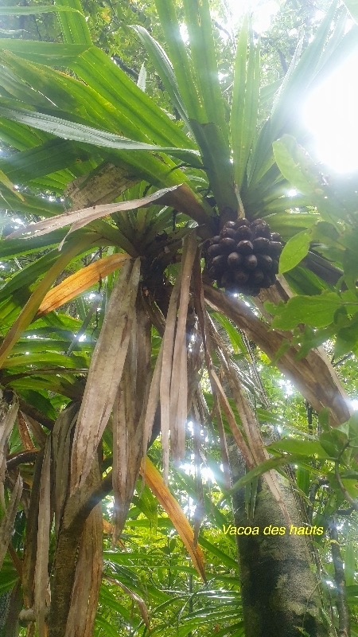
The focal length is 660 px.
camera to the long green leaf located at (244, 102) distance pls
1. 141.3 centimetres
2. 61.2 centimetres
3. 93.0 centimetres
1
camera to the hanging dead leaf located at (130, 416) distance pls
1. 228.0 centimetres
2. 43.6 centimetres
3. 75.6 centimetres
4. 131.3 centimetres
4
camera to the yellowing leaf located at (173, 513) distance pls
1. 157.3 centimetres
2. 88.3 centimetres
1
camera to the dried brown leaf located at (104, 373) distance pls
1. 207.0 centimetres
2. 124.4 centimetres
2
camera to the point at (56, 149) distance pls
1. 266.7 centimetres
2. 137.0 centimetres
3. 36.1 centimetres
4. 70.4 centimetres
2
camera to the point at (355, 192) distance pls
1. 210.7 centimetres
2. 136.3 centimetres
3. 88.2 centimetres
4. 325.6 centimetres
3
